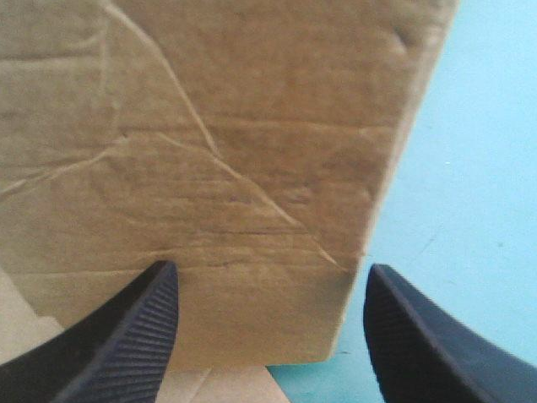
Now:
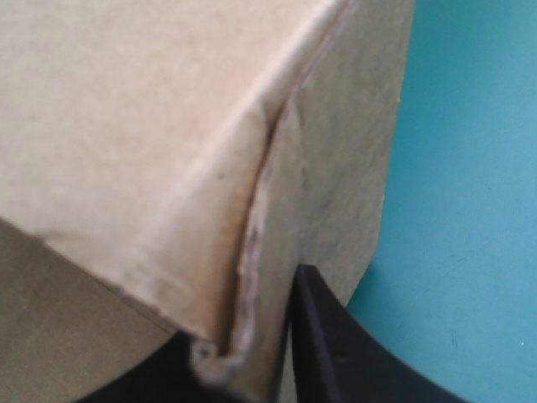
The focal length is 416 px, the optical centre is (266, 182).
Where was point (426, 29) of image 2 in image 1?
out of view
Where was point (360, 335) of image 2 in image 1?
on the gripper
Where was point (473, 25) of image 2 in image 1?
out of view
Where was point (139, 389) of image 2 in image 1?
on the gripper
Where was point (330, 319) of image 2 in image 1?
on the gripper
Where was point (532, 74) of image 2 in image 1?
out of view
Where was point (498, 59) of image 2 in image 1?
out of view
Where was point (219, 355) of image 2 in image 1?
on the gripper
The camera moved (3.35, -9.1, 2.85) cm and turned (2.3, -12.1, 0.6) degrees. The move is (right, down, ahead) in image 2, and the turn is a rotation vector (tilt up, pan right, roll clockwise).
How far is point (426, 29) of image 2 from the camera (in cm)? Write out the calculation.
In image 1: out of view, so can't triangulate
Depth: about 34.2 cm
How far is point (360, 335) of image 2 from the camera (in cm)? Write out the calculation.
In image 1: it moves with the camera, so can't triangulate
Depth: about 8.2 cm
